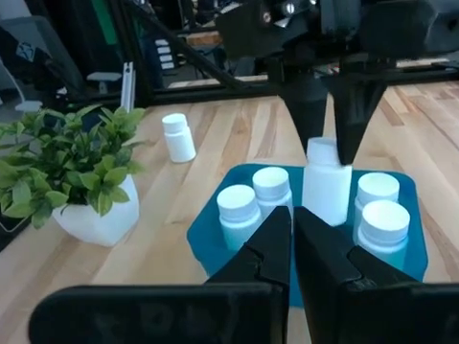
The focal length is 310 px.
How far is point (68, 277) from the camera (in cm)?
31.8
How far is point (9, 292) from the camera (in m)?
0.308
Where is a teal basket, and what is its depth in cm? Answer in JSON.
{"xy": [204, 235], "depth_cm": 27.1}
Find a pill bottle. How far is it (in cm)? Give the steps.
Pixel: (328, 175)
Edge pixels: (304, 179), (350, 183)
Apparent size = √((350 − 304)² + (183 − 179)²) = 46 px
Real size ≈ 3.8 cm
Depth = focal length × real size ÷ apparent size = 310 × 3.8 ÷ 46 = 25.6 cm
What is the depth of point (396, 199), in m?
0.269
